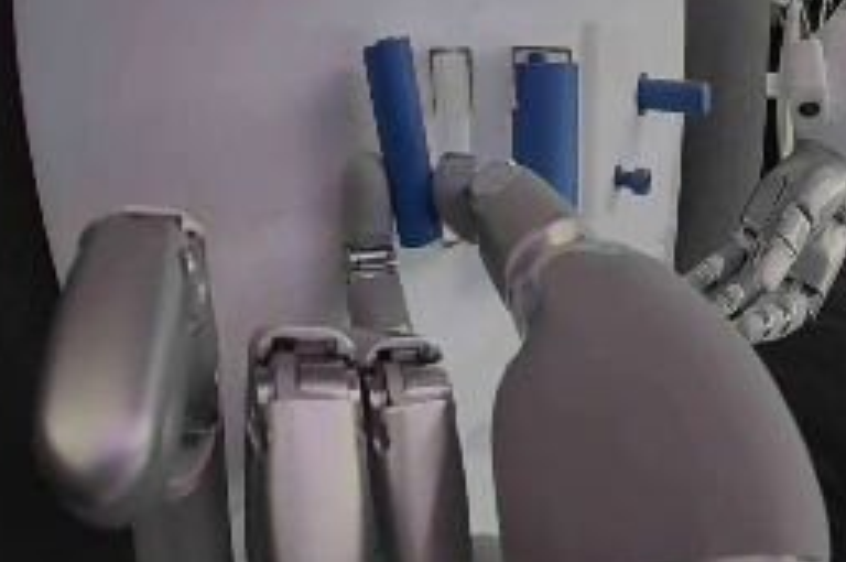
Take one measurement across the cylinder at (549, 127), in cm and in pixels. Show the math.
Real size: about 2.4 cm
Edge pixels: (513, 127), (576, 127)
Size in the image = 576 - 513 = 63 px
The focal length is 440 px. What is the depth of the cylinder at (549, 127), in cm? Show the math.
Depth = focal length * real size / size in the image = 440 * 2.4 / 63 = 16.8 cm
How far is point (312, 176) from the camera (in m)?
0.13
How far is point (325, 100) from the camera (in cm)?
12.7
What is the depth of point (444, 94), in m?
0.14
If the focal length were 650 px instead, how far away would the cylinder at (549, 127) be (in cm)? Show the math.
Depth = focal length * real size / size in the image = 650 * 2.4 / 63 = 24.8 cm
